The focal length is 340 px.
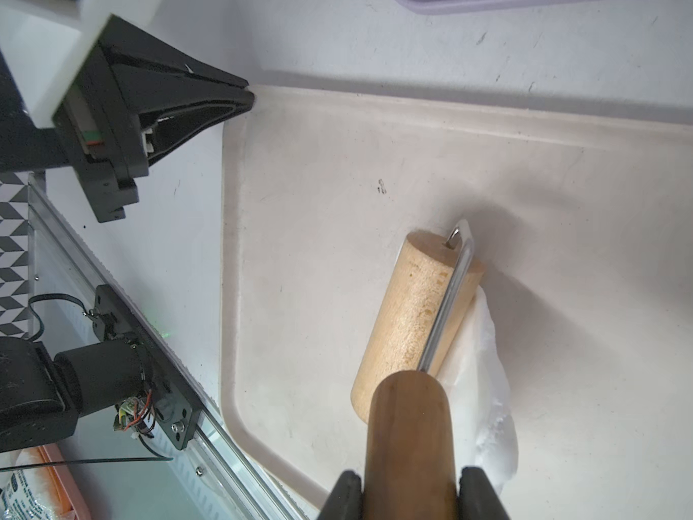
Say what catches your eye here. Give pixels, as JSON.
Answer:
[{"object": "dough", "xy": [485, 390]}]

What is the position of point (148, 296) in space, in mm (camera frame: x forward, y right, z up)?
(369, -199, -36)

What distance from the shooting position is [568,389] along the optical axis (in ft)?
0.494

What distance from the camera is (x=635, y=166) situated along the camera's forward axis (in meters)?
0.128

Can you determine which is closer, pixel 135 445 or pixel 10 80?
pixel 10 80

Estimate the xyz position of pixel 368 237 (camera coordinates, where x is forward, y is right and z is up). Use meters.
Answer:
(0.203, 0.014, 0.012)

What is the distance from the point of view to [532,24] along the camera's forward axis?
14.5 centimetres

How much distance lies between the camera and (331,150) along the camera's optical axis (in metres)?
0.211

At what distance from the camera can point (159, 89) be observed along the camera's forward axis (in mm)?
206

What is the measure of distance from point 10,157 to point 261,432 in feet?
0.763

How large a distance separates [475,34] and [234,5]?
0.162 meters

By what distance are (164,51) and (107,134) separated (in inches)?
2.20

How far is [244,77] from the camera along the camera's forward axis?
9.54 inches

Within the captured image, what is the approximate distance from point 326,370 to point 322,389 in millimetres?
16

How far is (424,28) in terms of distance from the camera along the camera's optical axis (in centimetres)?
17.1

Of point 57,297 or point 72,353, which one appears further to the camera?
point 57,297

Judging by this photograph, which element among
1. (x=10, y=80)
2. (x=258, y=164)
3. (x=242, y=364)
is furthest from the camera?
(x=242, y=364)

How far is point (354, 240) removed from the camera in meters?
0.209
